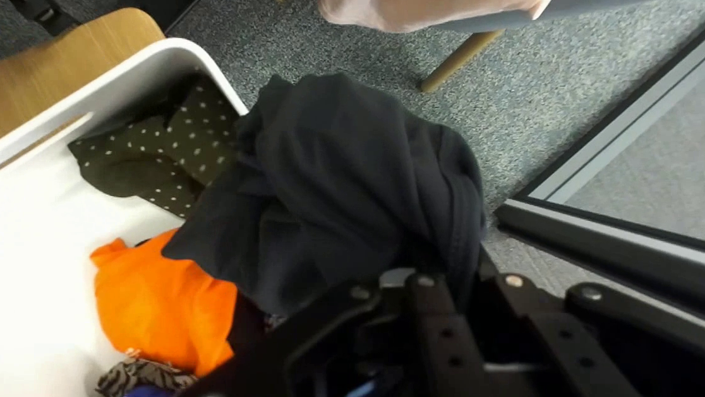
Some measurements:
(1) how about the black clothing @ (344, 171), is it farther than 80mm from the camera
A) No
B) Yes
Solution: B
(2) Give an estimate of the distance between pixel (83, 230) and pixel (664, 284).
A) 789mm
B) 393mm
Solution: A
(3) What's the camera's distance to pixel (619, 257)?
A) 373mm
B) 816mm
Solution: B
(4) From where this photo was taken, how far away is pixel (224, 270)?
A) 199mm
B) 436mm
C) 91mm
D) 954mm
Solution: A
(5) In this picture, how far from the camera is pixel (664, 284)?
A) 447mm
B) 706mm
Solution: B
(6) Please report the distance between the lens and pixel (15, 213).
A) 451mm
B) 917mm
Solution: A
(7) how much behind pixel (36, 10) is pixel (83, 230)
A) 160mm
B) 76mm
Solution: B
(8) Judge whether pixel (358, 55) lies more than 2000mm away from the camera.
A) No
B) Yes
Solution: A
